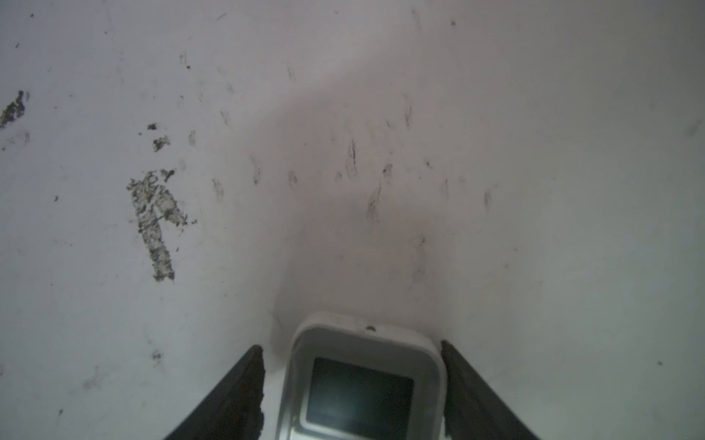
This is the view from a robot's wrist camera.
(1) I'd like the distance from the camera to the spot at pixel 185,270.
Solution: The spot at pixel 185,270 sits about 10.8 centimeters away.
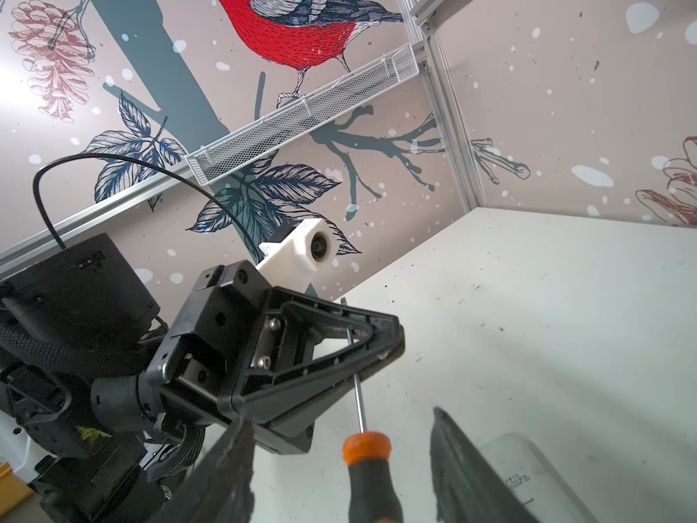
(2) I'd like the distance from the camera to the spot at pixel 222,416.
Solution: The spot at pixel 222,416 sits about 14.9 centimeters away.
